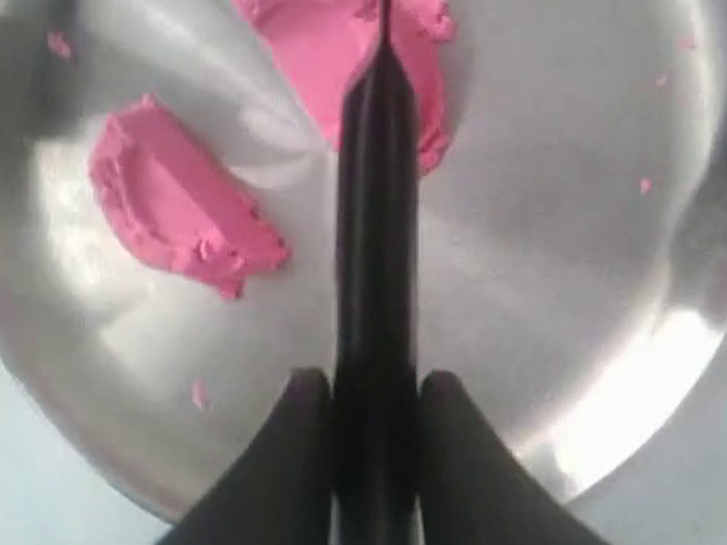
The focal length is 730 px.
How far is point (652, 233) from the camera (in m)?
0.213
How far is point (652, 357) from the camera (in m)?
0.210
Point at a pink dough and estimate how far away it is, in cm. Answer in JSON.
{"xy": [178, 209], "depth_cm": 23.5}
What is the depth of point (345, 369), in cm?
11.8
